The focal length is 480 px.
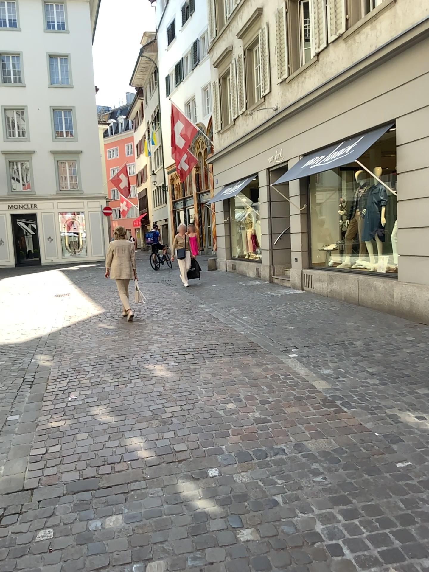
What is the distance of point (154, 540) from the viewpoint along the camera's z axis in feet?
7.70

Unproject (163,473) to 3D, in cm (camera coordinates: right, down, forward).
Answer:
(-33, 118, 298)

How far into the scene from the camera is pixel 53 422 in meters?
3.88

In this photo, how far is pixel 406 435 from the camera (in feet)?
11.1

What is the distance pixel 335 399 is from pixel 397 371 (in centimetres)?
109

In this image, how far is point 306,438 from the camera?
3.37 metres

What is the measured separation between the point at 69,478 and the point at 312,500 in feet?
4.95

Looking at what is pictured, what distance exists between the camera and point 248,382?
4.59 metres

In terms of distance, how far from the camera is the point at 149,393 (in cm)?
439

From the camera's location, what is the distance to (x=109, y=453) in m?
3.29

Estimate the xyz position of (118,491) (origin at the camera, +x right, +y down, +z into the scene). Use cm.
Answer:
(-57, 122, 282)

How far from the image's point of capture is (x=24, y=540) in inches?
94.8

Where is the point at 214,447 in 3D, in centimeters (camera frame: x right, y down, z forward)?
(-1, 112, 329)

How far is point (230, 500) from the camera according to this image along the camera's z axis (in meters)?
2.65
